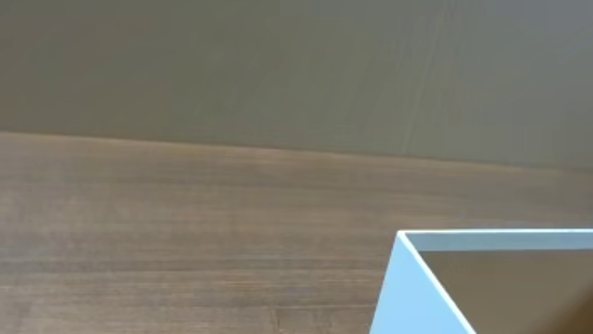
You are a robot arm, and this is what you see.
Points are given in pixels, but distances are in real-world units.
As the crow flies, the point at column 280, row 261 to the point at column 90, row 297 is 0.15 m.
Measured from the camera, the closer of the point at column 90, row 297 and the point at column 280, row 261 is the point at column 90, row 297.
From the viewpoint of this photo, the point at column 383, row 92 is 0.63 m away.
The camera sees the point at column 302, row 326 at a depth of 0.37 m.
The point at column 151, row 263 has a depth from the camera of 0.41 m.
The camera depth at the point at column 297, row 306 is 0.39 m.
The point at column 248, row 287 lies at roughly 0.40 m from the camera.
